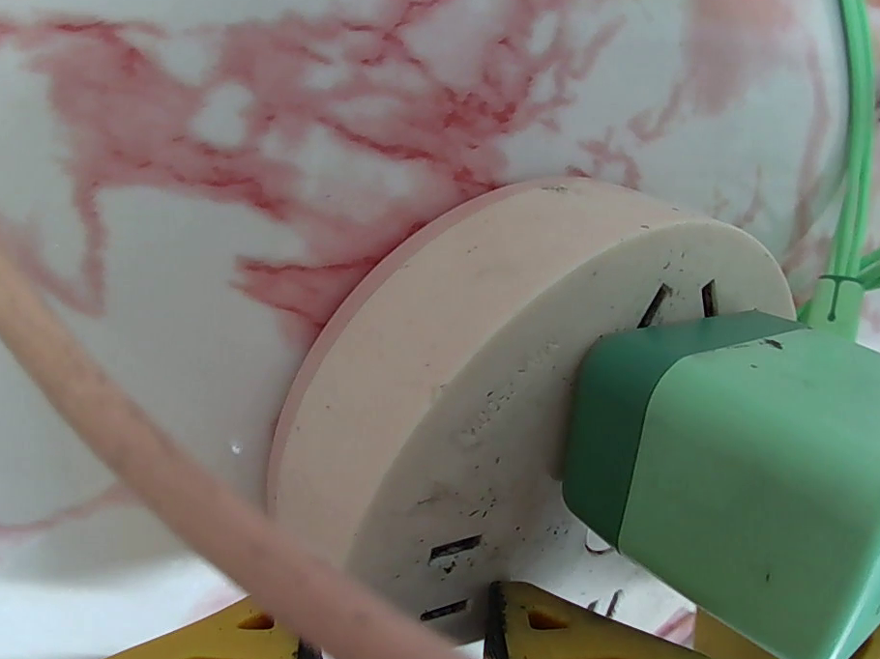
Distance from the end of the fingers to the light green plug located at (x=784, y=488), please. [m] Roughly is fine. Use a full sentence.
Distance from the claw tips to the light green plug located at (x=784, y=488) is estimated at 0.06 m.

